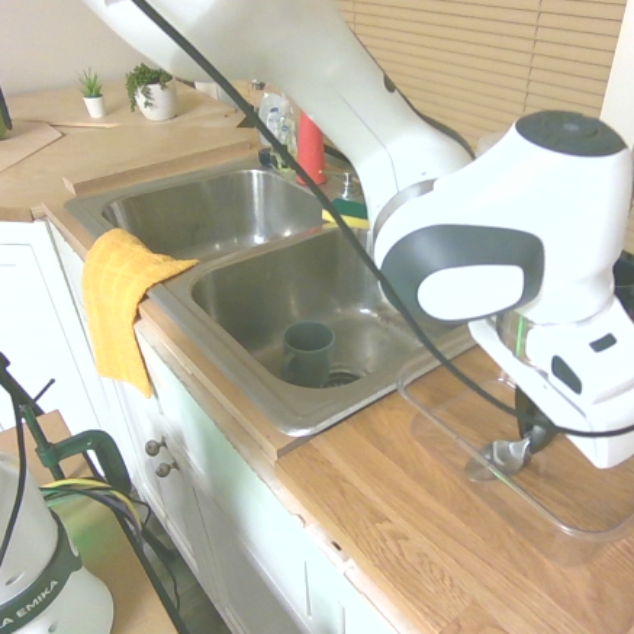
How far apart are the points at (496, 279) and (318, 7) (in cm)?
19.3
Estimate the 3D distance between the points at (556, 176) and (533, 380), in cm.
20.8
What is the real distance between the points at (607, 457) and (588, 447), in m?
0.021
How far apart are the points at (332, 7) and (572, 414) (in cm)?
34.1
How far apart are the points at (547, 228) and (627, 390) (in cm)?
14.0
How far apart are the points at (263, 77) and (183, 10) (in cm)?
11.9
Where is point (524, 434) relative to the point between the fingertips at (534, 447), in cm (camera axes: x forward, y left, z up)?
-1.5, 1.5, 1.6
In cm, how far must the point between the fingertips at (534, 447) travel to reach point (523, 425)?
3.7
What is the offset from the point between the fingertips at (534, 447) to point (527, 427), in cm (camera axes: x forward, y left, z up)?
-2.8, 1.6, 2.5
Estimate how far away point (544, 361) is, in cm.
42.9
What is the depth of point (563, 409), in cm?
46.6
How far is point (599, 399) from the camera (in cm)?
40.1
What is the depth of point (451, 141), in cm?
44.1
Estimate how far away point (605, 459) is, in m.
0.434
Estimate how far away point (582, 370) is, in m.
0.403
